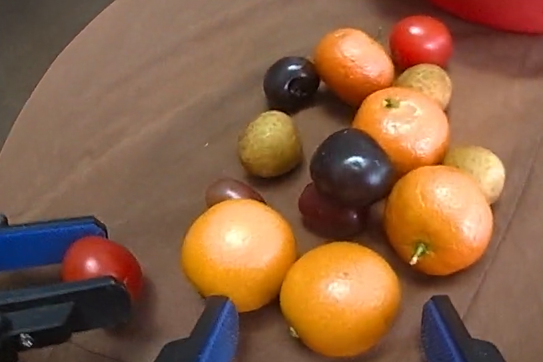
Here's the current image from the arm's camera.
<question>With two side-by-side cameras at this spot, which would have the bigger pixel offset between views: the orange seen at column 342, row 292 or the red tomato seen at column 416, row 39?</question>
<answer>the orange</answer>
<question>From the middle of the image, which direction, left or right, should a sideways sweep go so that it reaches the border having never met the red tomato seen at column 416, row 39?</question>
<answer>left</answer>
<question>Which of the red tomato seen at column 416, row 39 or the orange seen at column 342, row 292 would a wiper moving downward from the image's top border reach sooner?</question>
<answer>the red tomato</answer>
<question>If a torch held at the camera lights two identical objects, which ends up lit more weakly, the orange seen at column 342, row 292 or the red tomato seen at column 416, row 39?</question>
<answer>the red tomato</answer>
